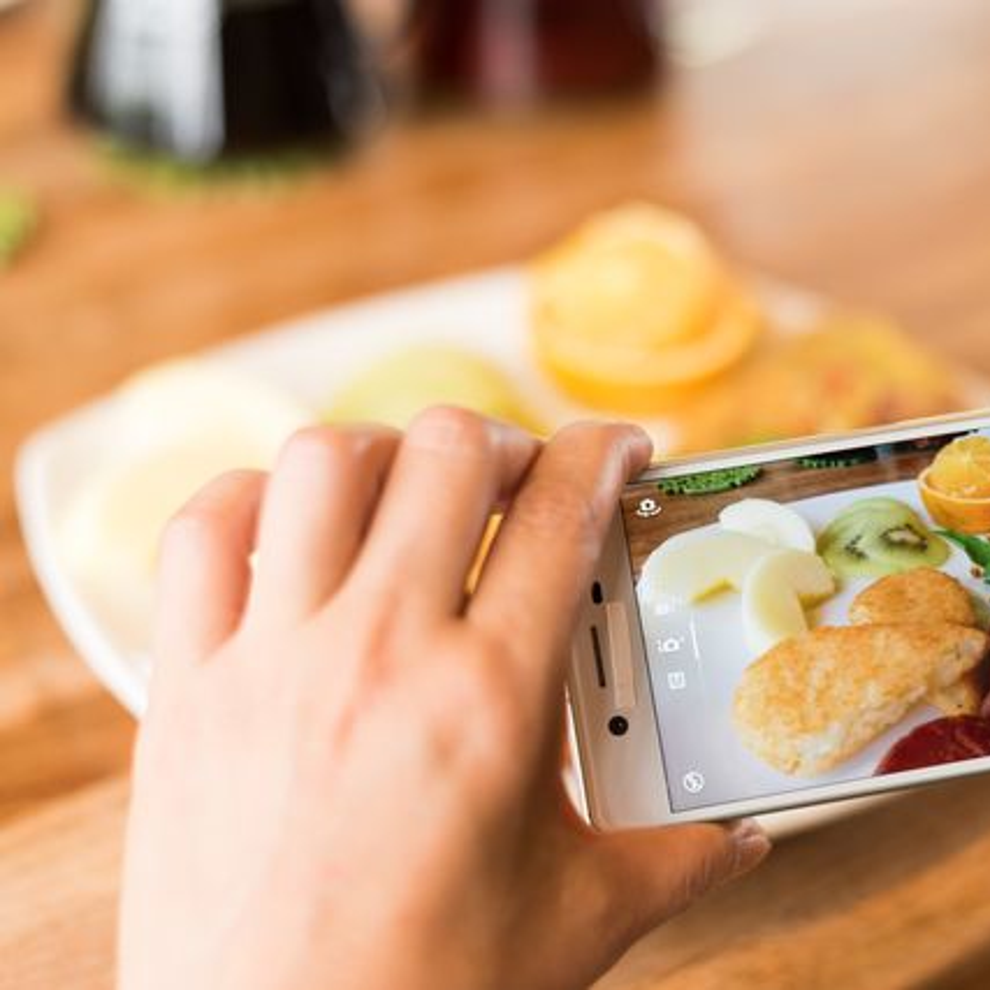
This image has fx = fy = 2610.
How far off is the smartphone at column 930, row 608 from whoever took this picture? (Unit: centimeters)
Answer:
In this image, the depth of the smartphone at column 930, row 608 is roughly 57.5 centimeters.
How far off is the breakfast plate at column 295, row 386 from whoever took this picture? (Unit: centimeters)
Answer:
In this image, the depth of the breakfast plate at column 295, row 386 is roughly 78.5 centimeters.
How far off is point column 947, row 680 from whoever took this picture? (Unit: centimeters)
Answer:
In this image, the depth of point column 947, row 680 is roughly 57.0 centimeters.
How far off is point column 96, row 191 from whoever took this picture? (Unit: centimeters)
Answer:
In this image, the depth of point column 96, row 191 is roughly 92.1 centimeters.
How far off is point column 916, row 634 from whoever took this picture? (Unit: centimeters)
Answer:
In this image, the depth of point column 916, row 634 is roughly 57.2 centimeters.
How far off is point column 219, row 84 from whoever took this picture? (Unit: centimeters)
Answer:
In this image, the depth of point column 219, row 84 is roughly 90.0 centimeters.
